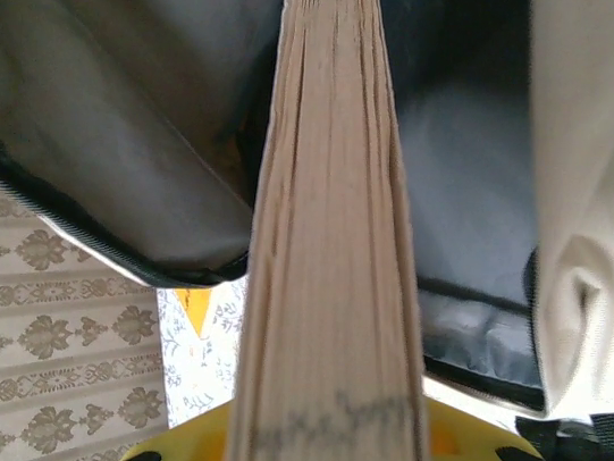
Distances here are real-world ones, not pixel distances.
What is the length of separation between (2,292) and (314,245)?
786 mm

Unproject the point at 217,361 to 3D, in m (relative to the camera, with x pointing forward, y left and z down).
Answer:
(0.562, 0.113, 0.165)

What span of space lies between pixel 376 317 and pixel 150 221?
0.506ft

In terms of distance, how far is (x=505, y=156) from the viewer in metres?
0.221

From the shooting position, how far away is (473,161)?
0.235 m

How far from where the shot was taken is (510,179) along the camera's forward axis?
220 mm

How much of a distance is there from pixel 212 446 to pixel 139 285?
804 mm

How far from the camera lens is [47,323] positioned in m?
0.718

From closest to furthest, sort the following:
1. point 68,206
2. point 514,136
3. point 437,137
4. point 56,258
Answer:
point 68,206
point 514,136
point 437,137
point 56,258

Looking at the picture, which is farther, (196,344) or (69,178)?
(196,344)

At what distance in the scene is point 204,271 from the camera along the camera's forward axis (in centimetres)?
22.3

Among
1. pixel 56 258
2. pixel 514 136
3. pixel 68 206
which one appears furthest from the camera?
pixel 56 258

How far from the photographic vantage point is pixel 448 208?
249mm

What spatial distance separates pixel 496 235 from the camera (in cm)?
23.1

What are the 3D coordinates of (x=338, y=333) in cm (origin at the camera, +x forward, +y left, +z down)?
(6.6, -0.5, 1.5)

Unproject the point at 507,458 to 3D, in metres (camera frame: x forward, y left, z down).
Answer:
(0.059, -0.027, 0.031)

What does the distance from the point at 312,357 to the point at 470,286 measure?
0.678 feet

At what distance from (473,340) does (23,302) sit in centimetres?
71.0

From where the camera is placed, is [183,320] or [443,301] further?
[183,320]

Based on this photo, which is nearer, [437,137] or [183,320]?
[437,137]

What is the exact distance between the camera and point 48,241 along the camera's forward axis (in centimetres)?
74.4

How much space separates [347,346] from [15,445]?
0.799 meters

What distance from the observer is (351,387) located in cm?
6.3
